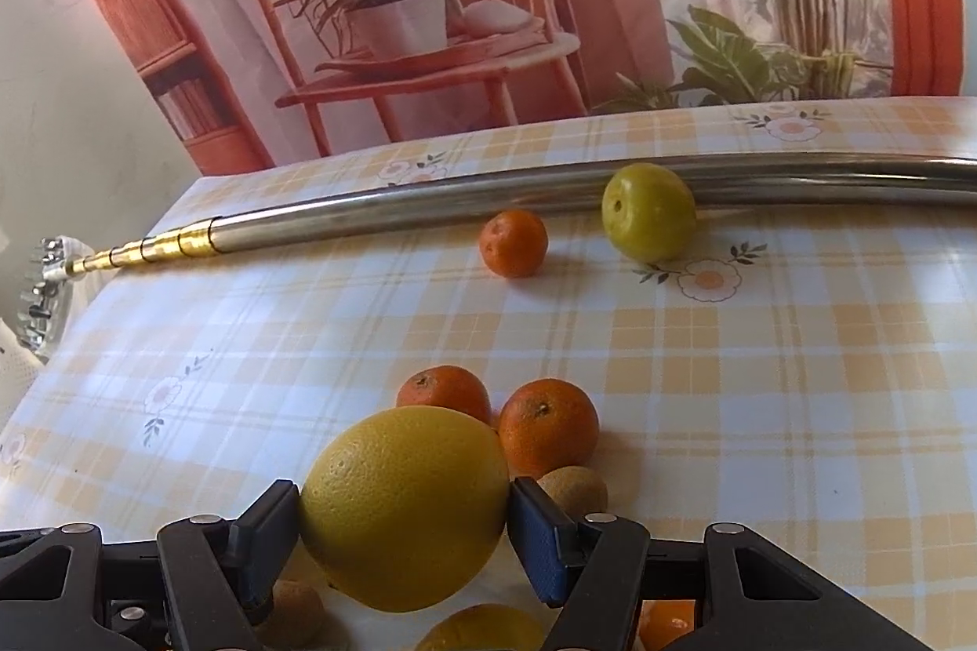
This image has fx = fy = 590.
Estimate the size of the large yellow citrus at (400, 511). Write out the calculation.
Real span ≈ 4.9 cm
Endpoints: (319, 566), (501, 444)
Apparent span = √((501 - 319)² + (566 - 444)²) = 219 px
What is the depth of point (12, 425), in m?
0.419
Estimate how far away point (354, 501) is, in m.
0.120
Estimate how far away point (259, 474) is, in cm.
27.6
